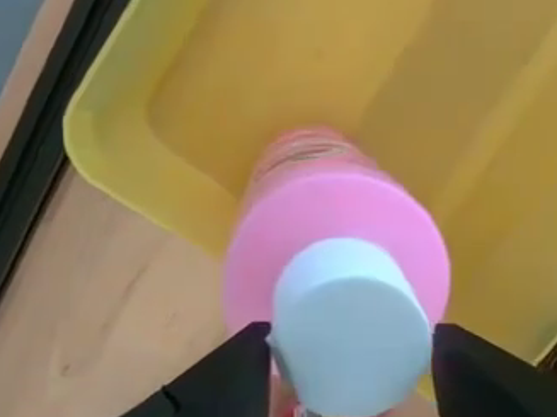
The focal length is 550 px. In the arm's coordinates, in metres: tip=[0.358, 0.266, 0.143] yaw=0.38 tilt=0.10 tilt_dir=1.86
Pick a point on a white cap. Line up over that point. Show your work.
White cap: at (344, 322)
Where the gripper would land: (350, 346)
Error right in the picture ≈ -0.002 m
Error up in the picture ≈ 0.011 m
Picture right, in the arm's axes = (cos(yaw), sin(yaw)) = (cos(0.38), sin(0.38)) = (0.929, 0.371)
Picture up, in the arm's axes = (-sin(yaw), cos(yaw)) = (-0.371, 0.929)
Move = error right × picture right + error up × picture up = -0.002 × (0.929, 0.371) + 0.011 × (-0.371, 0.929) = (-0.006, 0.009) m
Goal = tip + move = (0.358, 0.266) + (-0.006, 0.009) = (0.352, 0.275) m
Length of the move = √((-0.006)² + 0.009²) = 0.011 m
Lined up already (within 0.02 m)? 0.011 < 0.02, so yes
